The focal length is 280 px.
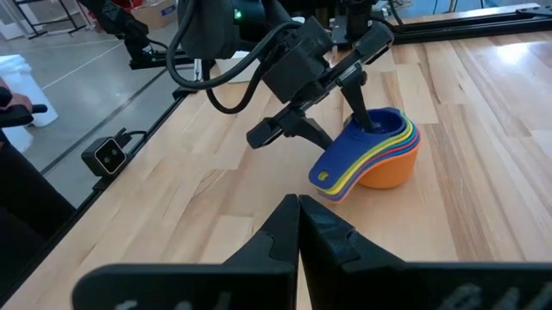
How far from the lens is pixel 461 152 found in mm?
342

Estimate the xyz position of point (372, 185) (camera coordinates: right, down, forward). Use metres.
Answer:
(0.111, 0.032, 0.313)

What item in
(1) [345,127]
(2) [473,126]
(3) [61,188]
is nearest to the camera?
(1) [345,127]

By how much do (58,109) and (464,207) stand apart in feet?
11.519

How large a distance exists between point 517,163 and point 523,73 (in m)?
0.233

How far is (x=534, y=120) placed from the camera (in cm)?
36.4

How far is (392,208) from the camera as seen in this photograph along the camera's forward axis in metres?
0.300

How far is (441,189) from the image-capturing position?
1.007 feet

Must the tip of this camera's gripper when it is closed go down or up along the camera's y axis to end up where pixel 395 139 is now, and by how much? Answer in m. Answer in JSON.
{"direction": "up", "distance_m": 0.035}

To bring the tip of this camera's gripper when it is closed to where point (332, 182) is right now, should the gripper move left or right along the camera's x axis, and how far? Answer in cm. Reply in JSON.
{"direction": "right", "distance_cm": 4.4}

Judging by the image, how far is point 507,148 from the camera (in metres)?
0.335

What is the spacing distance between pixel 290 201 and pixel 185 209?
0.285 metres

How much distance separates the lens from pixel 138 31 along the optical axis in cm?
75.0

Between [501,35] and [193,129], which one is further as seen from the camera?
[501,35]

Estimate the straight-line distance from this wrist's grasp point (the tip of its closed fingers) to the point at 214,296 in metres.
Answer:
0.075

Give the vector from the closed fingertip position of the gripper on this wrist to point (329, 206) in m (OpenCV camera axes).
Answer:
(0.053, 0.038, 0.209)

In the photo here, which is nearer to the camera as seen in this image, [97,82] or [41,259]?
[41,259]

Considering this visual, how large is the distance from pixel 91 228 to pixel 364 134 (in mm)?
353

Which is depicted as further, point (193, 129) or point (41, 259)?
point (193, 129)

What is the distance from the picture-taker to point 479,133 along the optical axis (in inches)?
14.30

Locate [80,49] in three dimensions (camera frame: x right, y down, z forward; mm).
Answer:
(-3142, -1757, 4543)

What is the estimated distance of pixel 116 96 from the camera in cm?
282.5

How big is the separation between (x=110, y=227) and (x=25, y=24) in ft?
21.419

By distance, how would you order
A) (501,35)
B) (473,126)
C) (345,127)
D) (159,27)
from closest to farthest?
1. (345,127)
2. (473,126)
3. (501,35)
4. (159,27)

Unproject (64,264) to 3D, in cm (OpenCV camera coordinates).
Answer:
(-24.2, 12.5, 32.2)

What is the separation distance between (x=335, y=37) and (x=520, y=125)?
0.419m

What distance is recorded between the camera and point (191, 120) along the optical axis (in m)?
0.526
